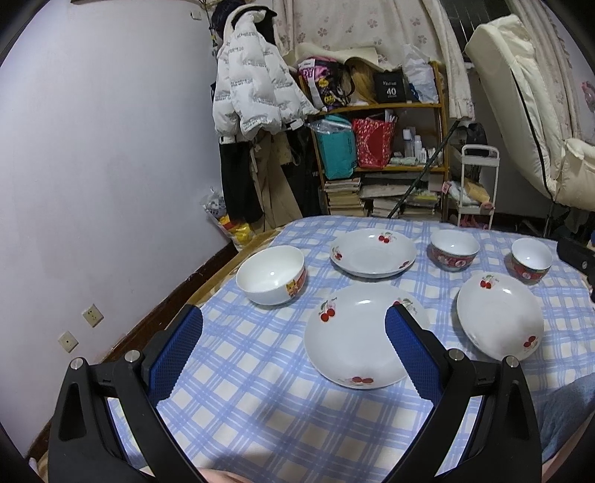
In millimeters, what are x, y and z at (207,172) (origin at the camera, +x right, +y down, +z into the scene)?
(-510, -408, 1238)

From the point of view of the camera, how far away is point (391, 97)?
85.9 centimetres

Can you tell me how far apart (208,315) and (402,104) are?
113.2cm

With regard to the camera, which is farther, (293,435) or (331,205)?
(331,205)

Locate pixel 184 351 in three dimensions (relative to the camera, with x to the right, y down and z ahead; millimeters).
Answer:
(-46, 46, 81)

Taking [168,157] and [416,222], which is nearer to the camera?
[416,222]

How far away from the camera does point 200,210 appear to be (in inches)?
48.41

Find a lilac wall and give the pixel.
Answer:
(93, 167)

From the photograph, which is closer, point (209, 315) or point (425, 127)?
point (209, 315)

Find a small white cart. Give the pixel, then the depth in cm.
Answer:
(478,186), 77.9 cm

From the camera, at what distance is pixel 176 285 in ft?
3.753

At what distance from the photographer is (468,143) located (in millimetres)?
681

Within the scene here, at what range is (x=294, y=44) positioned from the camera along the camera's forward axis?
39.87 inches

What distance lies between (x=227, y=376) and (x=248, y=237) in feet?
3.386

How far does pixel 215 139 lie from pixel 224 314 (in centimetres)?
117.7

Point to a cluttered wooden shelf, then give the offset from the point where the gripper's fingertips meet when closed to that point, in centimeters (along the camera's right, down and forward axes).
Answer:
[379,149], offset (42.0, -49.0, 87.9)

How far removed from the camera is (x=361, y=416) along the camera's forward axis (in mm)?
211

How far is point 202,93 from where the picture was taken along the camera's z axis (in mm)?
1109

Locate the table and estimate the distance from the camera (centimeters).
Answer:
(260, 390), 26.8 centimeters

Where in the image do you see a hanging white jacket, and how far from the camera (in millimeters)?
(253,100), 766 millimeters

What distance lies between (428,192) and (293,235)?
0.852 meters

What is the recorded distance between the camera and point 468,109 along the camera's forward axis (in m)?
0.659
